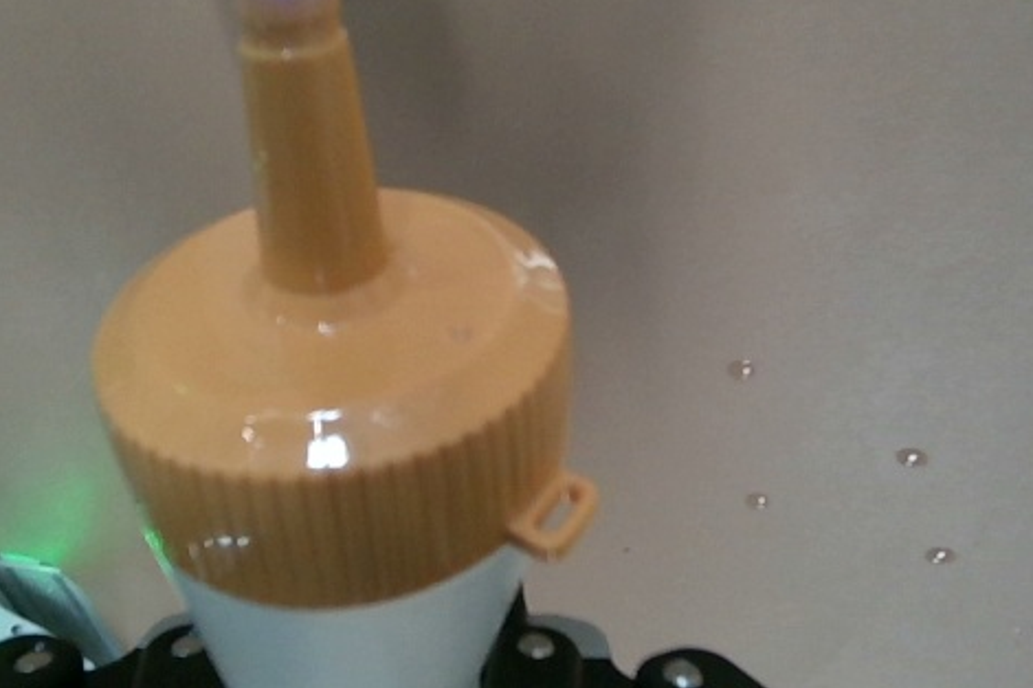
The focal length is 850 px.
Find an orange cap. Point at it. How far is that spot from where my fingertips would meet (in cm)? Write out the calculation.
Where the fingertips would meet: pixel (402, 579), depth: about 16.4 cm
Orange cap: pixel (332, 376), depth: about 7.6 cm
Forward = object depth - fingertip depth = 7.6 - 16.4 = -8.8 cm
Right of the fingertips: about 0.0 cm
Down from the fingertips: about -5.0 cm
Straight-line distance = sqrt(forward^2 + right^2 + down^2) = sqrt((-8.8)^2 + 0.0^2 + (-5.0)^2) = 10.1 cm
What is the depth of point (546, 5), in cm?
24.3
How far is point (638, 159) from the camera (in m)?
0.263
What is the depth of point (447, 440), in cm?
7.3
